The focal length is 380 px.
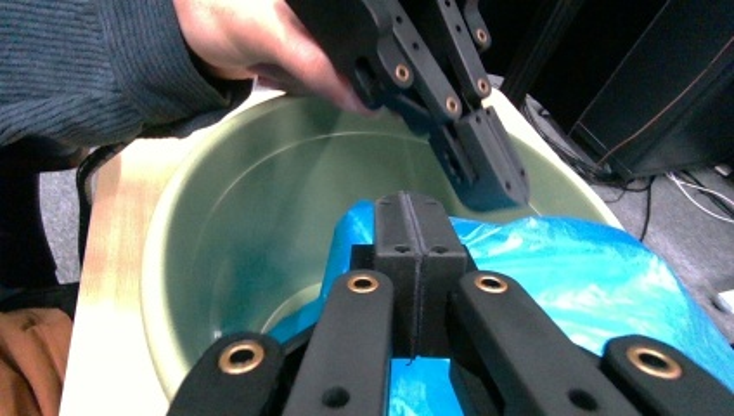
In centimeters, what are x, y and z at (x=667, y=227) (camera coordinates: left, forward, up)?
(-117.5, 145.7, -8.0)

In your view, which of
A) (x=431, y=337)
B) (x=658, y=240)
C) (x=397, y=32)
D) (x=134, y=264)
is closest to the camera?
(x=431, y=337)

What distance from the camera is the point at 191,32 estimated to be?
0.551 ft

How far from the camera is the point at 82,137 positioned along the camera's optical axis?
8.01 inches

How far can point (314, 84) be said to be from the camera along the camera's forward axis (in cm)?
14.2

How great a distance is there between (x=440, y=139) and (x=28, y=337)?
15.27 inches

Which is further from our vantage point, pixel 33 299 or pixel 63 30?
pixel 33 299

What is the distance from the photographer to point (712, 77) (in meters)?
1.164

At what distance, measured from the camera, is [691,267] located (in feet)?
4.378

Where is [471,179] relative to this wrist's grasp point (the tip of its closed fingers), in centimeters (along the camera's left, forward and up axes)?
(-3.1, 2.9, 1.7)

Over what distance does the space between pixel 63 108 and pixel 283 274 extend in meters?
0.165

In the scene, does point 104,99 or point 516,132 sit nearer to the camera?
point 104,99

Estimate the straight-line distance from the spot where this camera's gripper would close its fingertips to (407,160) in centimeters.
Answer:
15.2

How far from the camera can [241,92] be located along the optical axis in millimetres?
225

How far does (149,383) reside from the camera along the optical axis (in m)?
0.280

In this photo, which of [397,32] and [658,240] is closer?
[397,32]

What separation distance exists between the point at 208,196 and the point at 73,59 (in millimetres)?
93

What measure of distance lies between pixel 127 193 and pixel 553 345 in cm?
43.4

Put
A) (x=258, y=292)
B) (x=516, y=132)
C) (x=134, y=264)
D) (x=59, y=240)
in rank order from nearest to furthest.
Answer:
(x=258, y=292) < (x=134, y=264) < (x=516, y=132) < (x=59, y=240)

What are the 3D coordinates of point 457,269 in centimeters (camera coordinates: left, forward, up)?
(-1.9, 7.7, -1.3)

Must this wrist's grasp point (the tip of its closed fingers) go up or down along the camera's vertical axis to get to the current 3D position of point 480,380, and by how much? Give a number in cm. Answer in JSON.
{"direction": "down", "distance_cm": 2.4}

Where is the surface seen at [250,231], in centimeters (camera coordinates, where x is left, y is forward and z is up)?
(7.0, 22.6, -1.4)

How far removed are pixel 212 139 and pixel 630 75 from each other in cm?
163.4

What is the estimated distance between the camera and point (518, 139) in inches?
8.80

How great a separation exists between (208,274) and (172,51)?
109 millimetres

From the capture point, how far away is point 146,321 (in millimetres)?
120

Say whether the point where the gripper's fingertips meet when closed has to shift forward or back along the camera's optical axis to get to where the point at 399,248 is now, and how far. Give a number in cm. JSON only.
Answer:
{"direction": "back", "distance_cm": 3.1}
